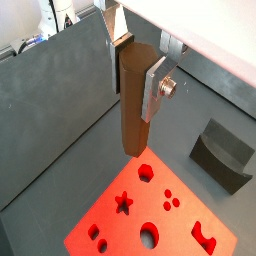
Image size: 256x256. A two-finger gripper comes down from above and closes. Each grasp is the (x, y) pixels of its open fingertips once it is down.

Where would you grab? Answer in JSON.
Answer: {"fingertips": [[230, 163], [241, 200]]}

